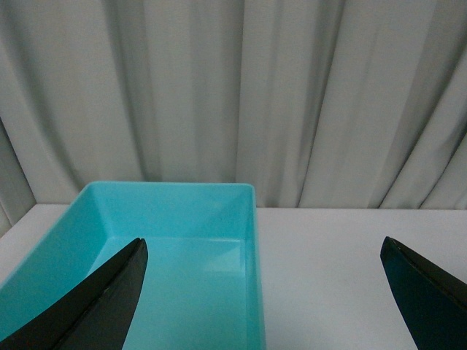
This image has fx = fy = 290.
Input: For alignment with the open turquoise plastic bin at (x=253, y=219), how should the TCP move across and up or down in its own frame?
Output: 1.6 centimetres to the right, 15.1 centimetres down
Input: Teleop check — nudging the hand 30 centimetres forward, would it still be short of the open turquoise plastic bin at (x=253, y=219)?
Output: No
